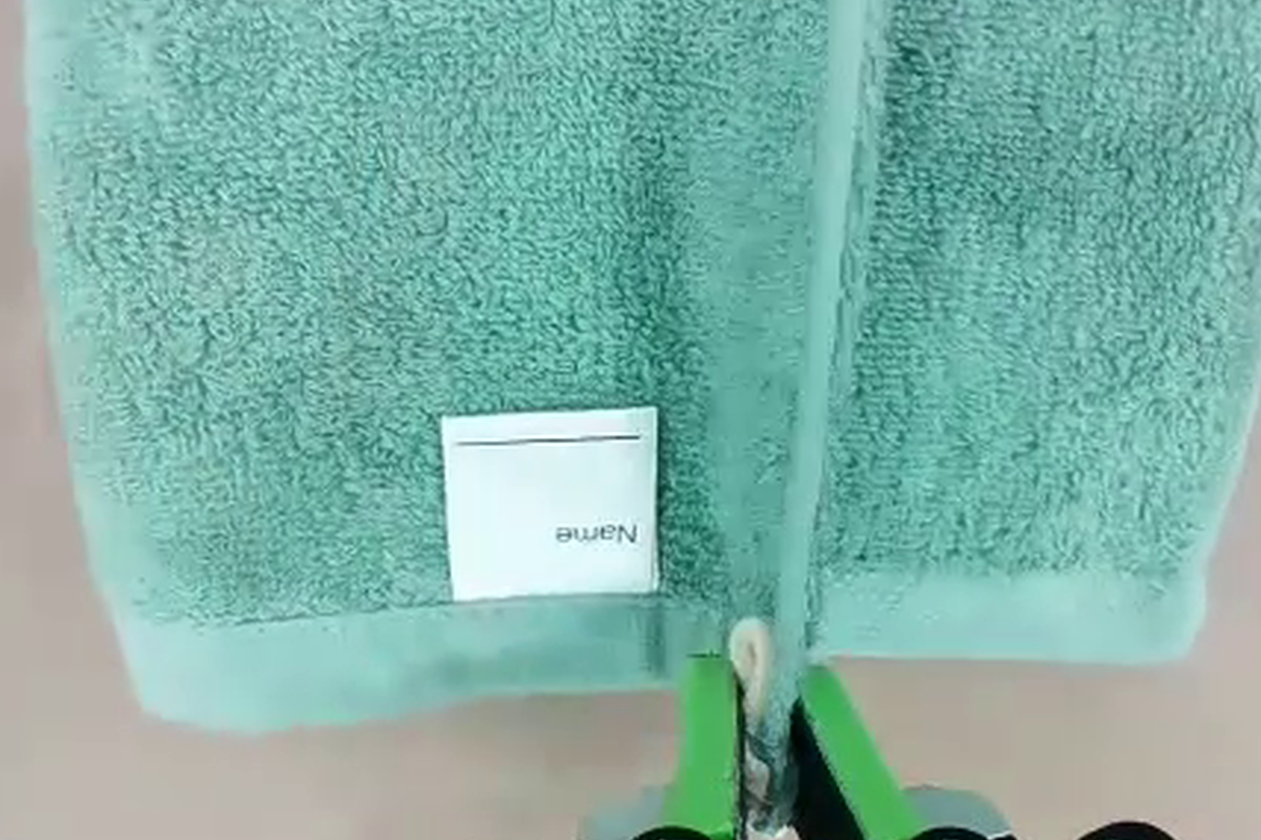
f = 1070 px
Let's figure out how wide the label at (552, 502) is. Report lengths in metres. Reply in plain English.
It's about 0.032 m across.
Depth estimate for the label at (552, 502), please. Report lengths in metres. Reply in plain English.
Its depth is about 0.161 m.
